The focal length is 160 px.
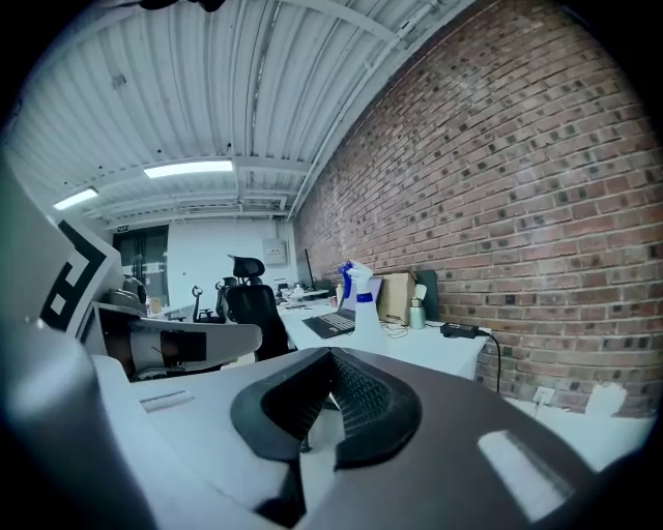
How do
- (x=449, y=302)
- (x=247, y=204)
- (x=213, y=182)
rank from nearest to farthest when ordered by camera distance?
(x=449, y=302), (x=213, y=182), (x=247, y=204)

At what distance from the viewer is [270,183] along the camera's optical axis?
245.2cm

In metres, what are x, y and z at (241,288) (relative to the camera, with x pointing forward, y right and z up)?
(0.896, -0.565, -0.139)

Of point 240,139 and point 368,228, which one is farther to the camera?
point 240,139

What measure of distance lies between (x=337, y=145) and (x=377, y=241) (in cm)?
126.3

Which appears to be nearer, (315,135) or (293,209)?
(315,135)

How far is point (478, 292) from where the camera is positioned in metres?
0.545

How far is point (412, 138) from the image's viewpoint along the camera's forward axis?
2.406 ft

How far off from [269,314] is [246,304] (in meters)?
0.202

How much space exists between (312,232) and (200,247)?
2.476 m

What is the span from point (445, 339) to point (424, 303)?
0.230 metres

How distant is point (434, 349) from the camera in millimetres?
414

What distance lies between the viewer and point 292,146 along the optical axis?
5.841 feet

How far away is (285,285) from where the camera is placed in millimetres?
2934

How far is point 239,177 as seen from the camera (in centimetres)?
206.6

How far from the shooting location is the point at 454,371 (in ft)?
0.953

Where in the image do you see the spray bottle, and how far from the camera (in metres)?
(363,294), 0.294 metres

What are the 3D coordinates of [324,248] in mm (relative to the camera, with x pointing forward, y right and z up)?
(2005, -103, 219)
